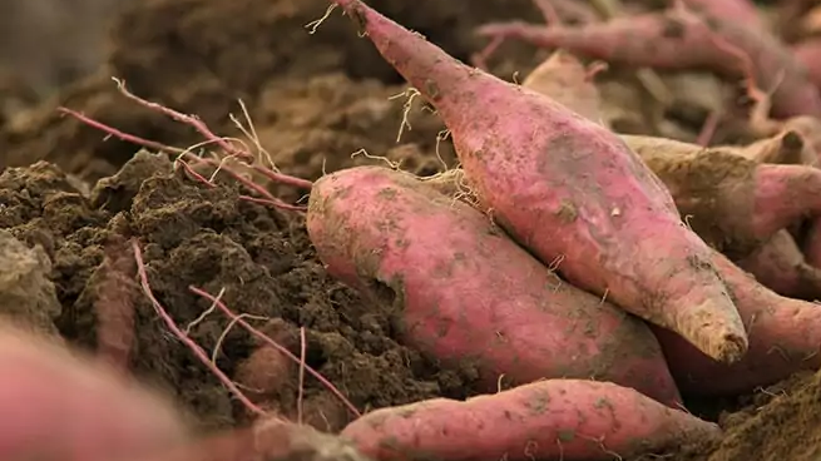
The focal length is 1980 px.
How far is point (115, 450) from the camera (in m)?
0.594
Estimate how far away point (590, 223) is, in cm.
77.4
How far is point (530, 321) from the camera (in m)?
0.774
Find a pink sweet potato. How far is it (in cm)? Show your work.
Pixel: (524, 429)
Endpoints: (344, 436), (712, 425)
Size in the image = √((712 - 344)² + (436 - 425)²) = 368 px
Physical size ≈ 13.7 cm
Distance from the camera = focal length · physical size / size in the image = 1980 · 13.7 / 368 = 73.7 cm
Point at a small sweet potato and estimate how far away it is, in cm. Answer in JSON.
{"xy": [552, 177], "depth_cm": 77.8}
